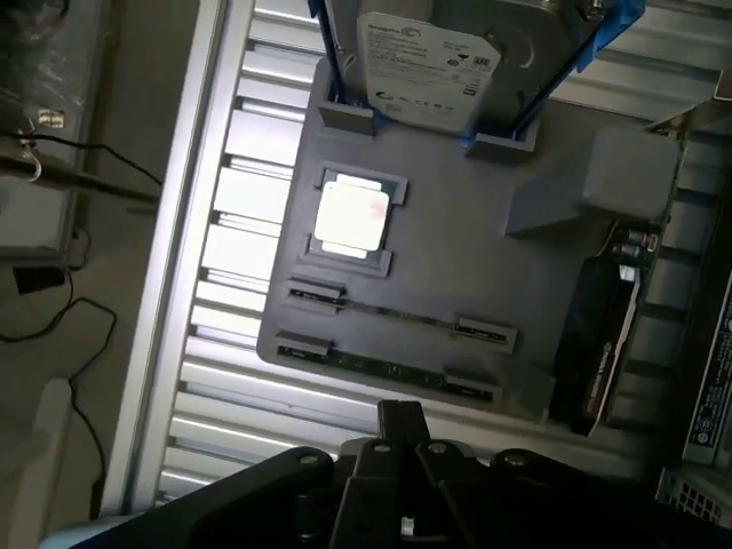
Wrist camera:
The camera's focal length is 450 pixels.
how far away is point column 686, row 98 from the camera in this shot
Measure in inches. I'd say 11.4 in.
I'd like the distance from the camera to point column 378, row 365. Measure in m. That's 0.295 m.
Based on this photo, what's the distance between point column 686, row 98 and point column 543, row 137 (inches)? Approximately 3.8 in.
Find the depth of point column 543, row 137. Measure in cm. 29.1 cm from the camera.
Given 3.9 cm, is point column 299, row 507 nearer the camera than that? No
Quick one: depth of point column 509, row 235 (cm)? Depth: 28.8 cm.
